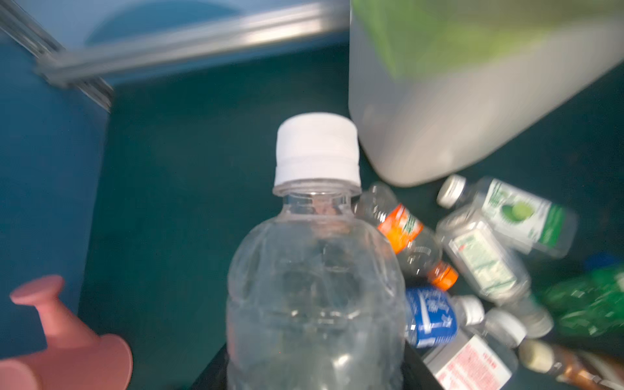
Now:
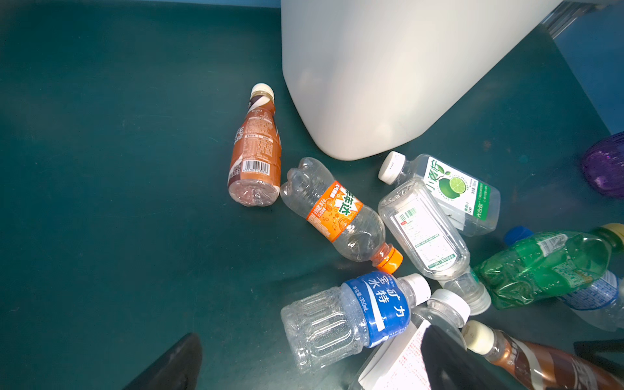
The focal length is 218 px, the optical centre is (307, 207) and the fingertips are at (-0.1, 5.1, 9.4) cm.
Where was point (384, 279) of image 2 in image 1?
[436, 295]
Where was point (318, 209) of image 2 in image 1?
[385, 226]
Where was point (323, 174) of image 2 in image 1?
[389, 198]
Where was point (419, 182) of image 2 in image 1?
[479, 210]
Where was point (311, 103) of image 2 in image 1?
[373, 137]
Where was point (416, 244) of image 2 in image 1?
[473, 267]
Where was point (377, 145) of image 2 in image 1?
[436, 171]
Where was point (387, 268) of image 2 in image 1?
[441, 284]
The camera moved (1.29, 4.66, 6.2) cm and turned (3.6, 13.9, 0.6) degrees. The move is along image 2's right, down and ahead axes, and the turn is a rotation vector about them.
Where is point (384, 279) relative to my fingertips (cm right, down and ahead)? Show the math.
In image 1: (436, 295)
Lens distortion: small, but non-square pixels can throw off triangulation
Depth by eye ≈ 21.8 cm
Right of the camera ≈ 7.7 cm
Down from the camera ≈ 6.7 cm
From the fingertips = (right, down, depth) - fingertips = (7.7, 6.7, 21.8) - (-0.1, 5.1, 9.4) = (7.8, 1.6, 12.4) cm
Between the fingers? no
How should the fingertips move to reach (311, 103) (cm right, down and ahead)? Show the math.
In image 1: (373, 137)
Lens distortion: small
Without the rotation = (373, 137) rotated by (-3.6, -13.9, -0.6) degrees = (317, 154)
Parallax in y = 154 - 103 = 51 px
Pixels from centre = 154 - 207 = -53 px
Depth = (focal length · move down - pixels from centre · move ahead) / parallax = (218 · 4.66 - (-53) · 6.2) / 51 = (1015.88 - (-328.6)) / 51 = 1344.48 / 51 = 26.4 cm
Right of the camera ≈ 0.5 cm
Down from the camera ≈ -11.9 cm
From the fingertips = (right, down, depth) - fingertips = (0.5, -11.9, 26.4) - (-0.1, 5.1, 9.4) = (0.6, -17.0, 17.0) cm
Between the fingers? no
